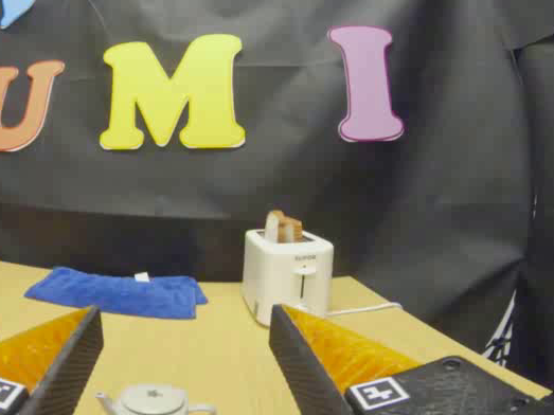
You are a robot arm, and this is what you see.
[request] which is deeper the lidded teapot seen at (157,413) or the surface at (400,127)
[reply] The surface at (400,127).
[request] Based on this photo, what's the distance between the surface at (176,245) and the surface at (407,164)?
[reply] 593 millimetres.
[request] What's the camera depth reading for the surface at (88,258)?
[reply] 808 millimetres.
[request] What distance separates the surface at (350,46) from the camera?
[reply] 747 millimetres.
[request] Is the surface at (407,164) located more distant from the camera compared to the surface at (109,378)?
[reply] Yes.
